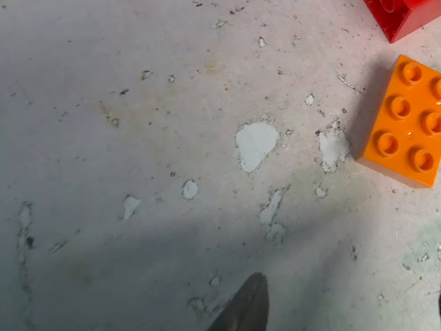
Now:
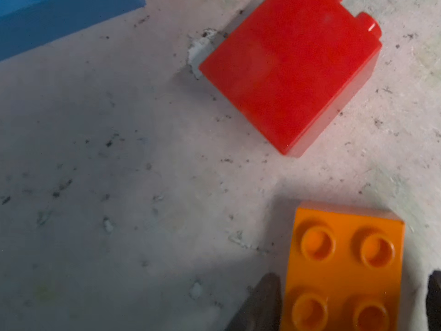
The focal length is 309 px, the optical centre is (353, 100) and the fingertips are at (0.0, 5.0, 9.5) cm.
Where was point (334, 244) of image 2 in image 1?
[423, 74]
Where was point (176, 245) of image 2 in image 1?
[303, 69]
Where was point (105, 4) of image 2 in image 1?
out of view
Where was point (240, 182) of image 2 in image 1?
[351, 46]
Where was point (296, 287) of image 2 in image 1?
[394, 93]
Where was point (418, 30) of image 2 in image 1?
out of view
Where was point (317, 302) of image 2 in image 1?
[407, 103]
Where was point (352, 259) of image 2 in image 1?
[430, 88]
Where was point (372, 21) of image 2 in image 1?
out of view
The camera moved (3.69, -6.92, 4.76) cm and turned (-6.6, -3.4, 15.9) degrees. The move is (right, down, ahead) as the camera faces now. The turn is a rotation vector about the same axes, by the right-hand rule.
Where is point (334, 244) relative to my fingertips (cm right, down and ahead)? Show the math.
In image 1: (423, 74)
Lens distortion: small
Without the rotation = (423, 74) rotated by (6.6, 3.4, -15.9) degrees = (429, 16)
Disparity in y = 16 − 244 = -228 px
Pixels from centre = 16 − 100 = -84 px
Depth = (focal length × move down − pixels from centre × move ahead) ÷ disparity = (309 × (-6.92) − (-84) × 4.76) ÷ (-228) = (-2138.28 − (-399.84)) ÷ (-228) = -1738.44 ÷ (-228) = 7.6 cm
Right of the camera ≈ -0.5 cm
Down from the camera ≈ 3.3 cm
Offset = (right, down, depth) − fingertips = (-0.5, 3.3, 7.6) − (0.0, 5.0, 9.5) = (-0.5, -1.7, -1.9) cm
Between the fingers? no
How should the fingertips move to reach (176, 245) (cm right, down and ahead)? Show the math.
In image 1: (303, 69)
Lens distortion: small
Without the rotation = (303, 69) rotated by (6.6, 3.4, -15.9) degrees = (309, 46)
Disparity in y = 46 − 245 = -199 px
Pixels from centre = 46 − 100 = -54 px
Depth = (focal length × move down − pixels from centre × move ahead) ÷ disparity = (309 × (-6.92) − (-54) × 4.76) ÷ (-199) = (-2138.28 − (-257.04)) ÷ (-199) = -1881.24 ÷ (-199) = 9.5 cm
Right of the camera ≈ -5.4 cm
Down from the camera ≈ 4.1 cm
Offset = (right, down, depth) − fingertips = (-5.4, 4.1, 9.5) − (0.0, 5.0, 9.5) = (-5.4, -0.9, 0.0) cm
Between the fingers? no
